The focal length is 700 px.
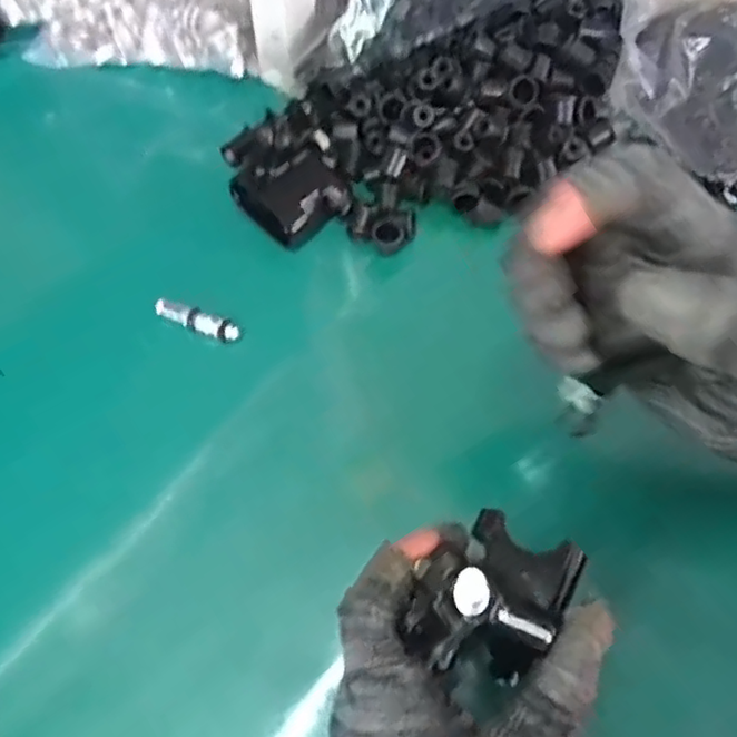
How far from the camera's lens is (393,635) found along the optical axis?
0.790 feet

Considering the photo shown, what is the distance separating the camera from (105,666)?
758 millimetres

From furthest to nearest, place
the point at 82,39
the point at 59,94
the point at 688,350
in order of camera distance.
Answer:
the point at 59,94
the point at 82,39
the point at 688,350

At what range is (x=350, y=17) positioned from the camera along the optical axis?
422 mm

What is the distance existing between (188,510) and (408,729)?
2.116 ft

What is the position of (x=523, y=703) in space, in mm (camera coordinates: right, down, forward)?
(52, 111, 232)

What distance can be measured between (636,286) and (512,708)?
0.144m

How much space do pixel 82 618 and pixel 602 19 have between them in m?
0.748

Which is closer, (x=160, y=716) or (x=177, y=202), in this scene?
(x=177, y=202)

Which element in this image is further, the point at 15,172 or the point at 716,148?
the point at 15,172

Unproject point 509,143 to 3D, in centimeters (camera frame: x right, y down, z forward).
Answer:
(8.6, -13.8, 42.7)

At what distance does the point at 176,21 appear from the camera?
18.32 inches

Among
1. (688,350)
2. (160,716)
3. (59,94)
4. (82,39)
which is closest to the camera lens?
(688,350)

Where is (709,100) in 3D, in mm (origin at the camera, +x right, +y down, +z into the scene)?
(220, -173, 450)

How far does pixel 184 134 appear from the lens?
0.643 m

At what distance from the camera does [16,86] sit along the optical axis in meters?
0.580

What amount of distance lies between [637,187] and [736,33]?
293mm

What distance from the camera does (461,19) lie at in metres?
0.443

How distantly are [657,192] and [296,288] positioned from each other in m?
0.547

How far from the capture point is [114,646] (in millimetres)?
768

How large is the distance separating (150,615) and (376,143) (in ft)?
1.992

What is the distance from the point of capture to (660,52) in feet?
1.459

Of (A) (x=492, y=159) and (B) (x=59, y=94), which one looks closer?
(A) (x=492, y=159)
